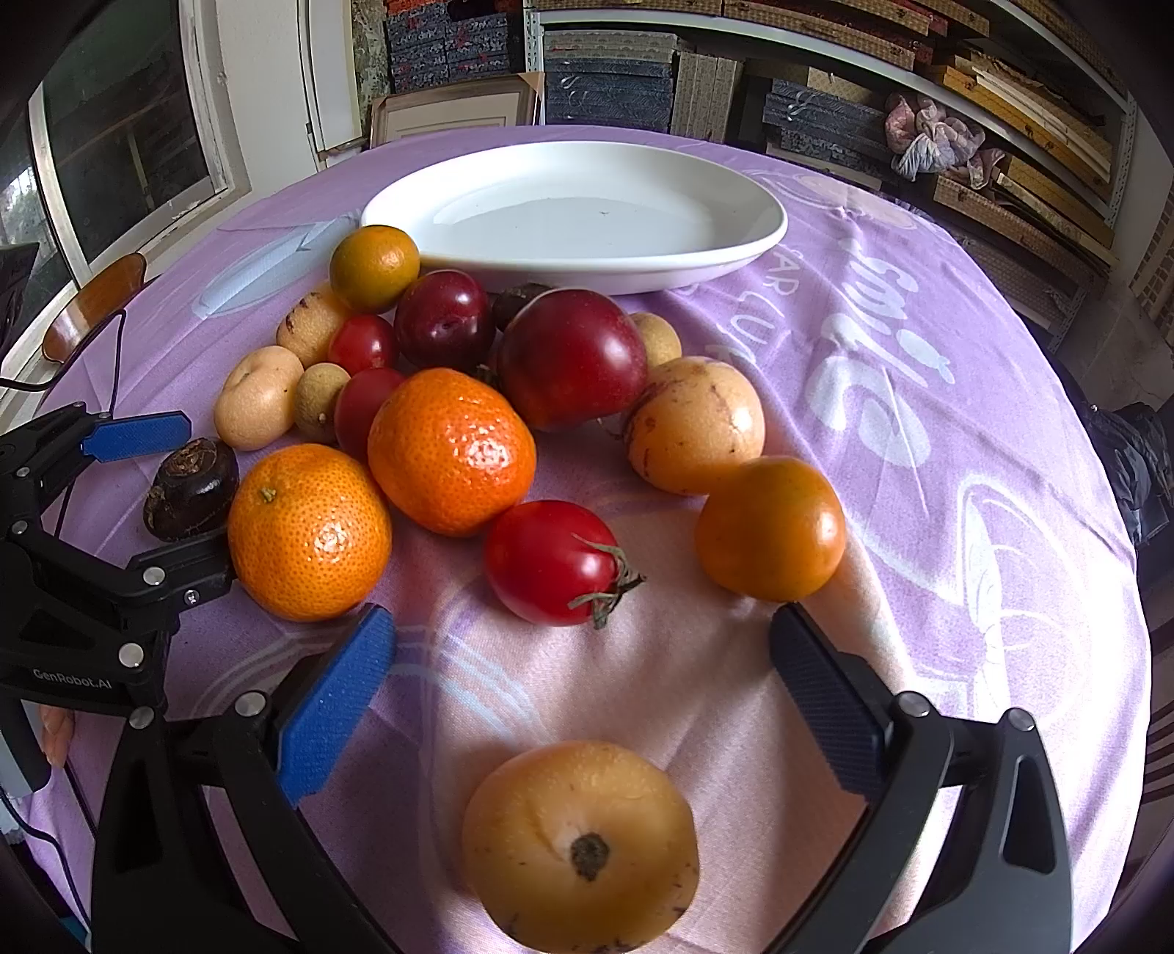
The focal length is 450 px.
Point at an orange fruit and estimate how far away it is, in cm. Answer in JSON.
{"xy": [307, 518], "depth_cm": 9.2}
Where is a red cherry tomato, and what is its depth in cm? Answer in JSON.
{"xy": [556, 564], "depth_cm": 9.8}
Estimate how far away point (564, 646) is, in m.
0.112
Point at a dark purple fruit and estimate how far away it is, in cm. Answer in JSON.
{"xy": [205, 498], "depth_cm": 12.0}
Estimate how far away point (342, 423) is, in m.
0.130
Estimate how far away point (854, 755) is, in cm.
6.1
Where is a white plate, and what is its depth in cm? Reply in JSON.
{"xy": [605, 216], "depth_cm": 25.6}
